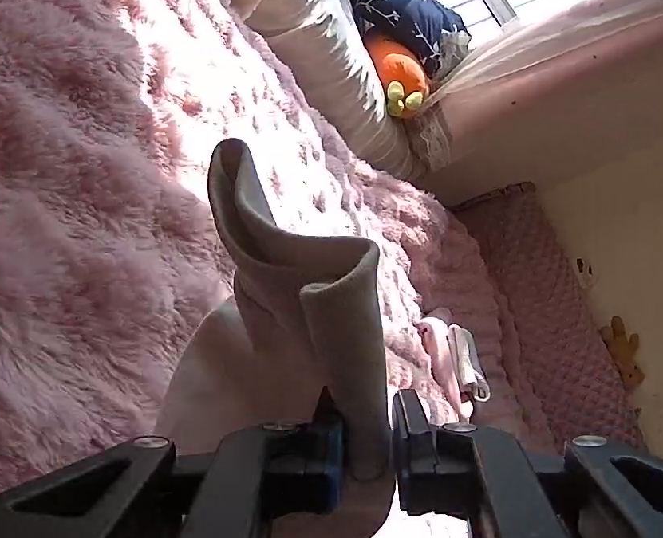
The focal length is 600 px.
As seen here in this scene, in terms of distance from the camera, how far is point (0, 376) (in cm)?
20.5

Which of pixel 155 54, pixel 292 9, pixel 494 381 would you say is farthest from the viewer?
pixel 494 381

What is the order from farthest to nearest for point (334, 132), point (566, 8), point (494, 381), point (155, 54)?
point (494, 381)
point (566, 8)
point (334, 132)
point (155, 54)

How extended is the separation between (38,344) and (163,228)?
0.137 metres

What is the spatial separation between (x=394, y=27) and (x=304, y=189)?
0.904 meters

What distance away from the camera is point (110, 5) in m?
0.344

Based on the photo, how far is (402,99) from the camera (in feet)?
4.737

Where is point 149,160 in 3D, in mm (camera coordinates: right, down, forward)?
(-114, -67, 358)

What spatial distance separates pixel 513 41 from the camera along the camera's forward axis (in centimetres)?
147.2

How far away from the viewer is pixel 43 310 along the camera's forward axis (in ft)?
0.803

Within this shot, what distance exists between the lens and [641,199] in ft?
7.490

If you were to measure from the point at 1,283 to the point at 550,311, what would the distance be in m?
2.094

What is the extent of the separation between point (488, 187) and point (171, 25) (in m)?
1.900

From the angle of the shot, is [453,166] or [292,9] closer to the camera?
[292,9]

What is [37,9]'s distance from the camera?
262 mm

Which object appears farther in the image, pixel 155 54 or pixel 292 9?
pixel 292 9

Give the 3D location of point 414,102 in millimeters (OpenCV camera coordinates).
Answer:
(204, -417, 1445)

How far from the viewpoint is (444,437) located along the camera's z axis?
0.105 meters

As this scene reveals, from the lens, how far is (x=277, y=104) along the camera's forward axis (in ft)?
2.693

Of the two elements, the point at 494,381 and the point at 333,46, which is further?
the point at 494,381

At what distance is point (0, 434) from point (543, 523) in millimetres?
197

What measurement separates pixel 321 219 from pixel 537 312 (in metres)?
1.485

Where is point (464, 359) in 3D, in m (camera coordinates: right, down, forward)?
(0.310, 0.212, 1.364)
